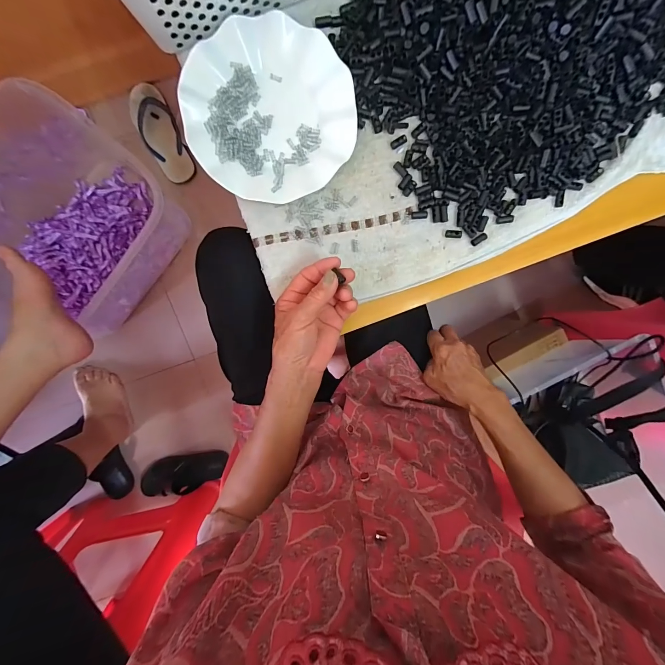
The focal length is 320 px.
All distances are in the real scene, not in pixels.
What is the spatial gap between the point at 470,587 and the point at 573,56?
0.508 metres

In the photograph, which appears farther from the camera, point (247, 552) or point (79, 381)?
point (79, 381)

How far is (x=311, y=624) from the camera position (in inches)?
8.17

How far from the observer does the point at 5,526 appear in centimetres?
48.2

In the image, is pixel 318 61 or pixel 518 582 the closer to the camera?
pixel 518 582

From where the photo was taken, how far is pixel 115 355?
85.3 centimetres

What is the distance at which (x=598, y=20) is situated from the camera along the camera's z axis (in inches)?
12.48

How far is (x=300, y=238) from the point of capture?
0.384 metres

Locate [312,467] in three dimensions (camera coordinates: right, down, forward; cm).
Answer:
(-2.4, 16.0, 37.5)

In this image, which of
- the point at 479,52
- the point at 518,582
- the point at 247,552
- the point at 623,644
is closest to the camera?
the point at 623,644

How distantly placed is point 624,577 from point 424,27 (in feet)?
1.822

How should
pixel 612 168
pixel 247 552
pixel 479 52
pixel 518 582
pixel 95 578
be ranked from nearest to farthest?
pixel 518 582
pixel 247 552
pixel 479 52
pixel 612 168
pixel 95 578

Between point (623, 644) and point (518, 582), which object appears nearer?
point (623, 644)

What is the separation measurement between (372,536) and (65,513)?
1.031m

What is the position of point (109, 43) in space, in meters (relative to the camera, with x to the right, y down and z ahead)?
(-0.455, -0.590, 0.647)

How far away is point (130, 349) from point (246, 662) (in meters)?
0.845

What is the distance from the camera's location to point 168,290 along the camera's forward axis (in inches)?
33.33

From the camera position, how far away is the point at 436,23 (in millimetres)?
321

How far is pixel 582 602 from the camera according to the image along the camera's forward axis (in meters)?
0.206

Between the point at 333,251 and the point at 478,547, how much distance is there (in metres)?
0.324

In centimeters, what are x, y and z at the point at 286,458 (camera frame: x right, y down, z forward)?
(-5.5, 15.0, 37.9)

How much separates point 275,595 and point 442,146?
0.465 metres

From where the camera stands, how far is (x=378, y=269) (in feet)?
1.288
